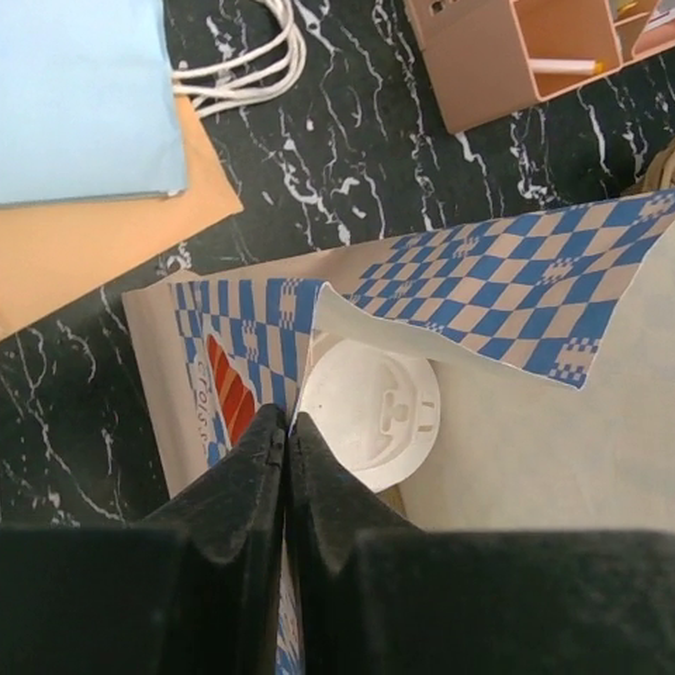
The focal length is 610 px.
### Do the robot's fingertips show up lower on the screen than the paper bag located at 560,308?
yes

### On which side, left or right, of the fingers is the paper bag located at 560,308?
right

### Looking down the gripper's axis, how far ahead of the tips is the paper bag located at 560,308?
roughly 38 millimetres

